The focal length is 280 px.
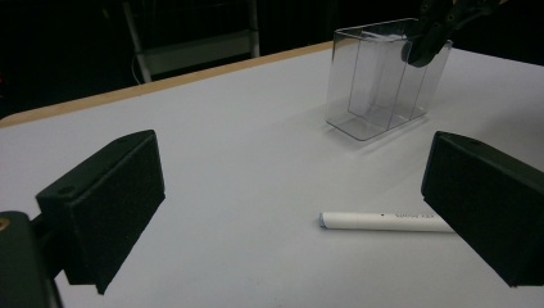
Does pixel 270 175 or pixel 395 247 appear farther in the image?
pixel 270 175

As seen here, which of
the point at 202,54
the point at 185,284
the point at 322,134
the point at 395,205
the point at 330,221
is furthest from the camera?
the point at 202,54

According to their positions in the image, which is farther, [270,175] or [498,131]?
[498,131]

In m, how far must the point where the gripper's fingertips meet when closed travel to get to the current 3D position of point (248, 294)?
0.12

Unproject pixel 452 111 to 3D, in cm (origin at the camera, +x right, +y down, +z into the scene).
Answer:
(24.3, -5.8, 37.3)

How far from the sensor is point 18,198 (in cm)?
26.1

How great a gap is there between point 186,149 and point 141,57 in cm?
150.5

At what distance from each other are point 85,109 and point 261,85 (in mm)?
268

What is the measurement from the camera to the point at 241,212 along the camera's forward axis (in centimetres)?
24.0

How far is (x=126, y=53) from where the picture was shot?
161.0 cm

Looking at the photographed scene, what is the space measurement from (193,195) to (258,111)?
17.4 centimetres

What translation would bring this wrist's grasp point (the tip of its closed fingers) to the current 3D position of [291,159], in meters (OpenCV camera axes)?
(0.011, 0.004, 0.186)

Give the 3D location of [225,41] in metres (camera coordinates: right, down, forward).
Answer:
(-0.295, -0.707, 1.747)

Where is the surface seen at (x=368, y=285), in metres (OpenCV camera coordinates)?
(0.065, 0.088, 0.185)

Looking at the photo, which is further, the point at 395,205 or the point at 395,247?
the point at 395,205

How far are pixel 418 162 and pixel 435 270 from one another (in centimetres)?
12.5

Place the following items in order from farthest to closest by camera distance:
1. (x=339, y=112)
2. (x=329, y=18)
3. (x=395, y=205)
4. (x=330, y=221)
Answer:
(x=329, y=18)
(x=339, y=112)
(x=395, y=205)
(x=330, y=221)

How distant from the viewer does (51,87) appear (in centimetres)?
162.3

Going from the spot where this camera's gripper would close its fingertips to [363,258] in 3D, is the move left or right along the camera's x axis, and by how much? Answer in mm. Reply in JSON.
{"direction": "right", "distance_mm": 56}

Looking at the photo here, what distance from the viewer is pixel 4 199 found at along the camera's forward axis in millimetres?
261

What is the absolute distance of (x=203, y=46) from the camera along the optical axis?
172.7cm

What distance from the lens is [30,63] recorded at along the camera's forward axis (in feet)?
5.05

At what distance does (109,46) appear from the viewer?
1.57 metres

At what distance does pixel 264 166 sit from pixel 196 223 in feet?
0.30

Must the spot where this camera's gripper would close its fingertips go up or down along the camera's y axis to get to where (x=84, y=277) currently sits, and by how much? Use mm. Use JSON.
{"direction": "down", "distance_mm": 26}

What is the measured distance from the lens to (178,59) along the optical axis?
5.637ft

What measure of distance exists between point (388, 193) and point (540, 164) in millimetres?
167
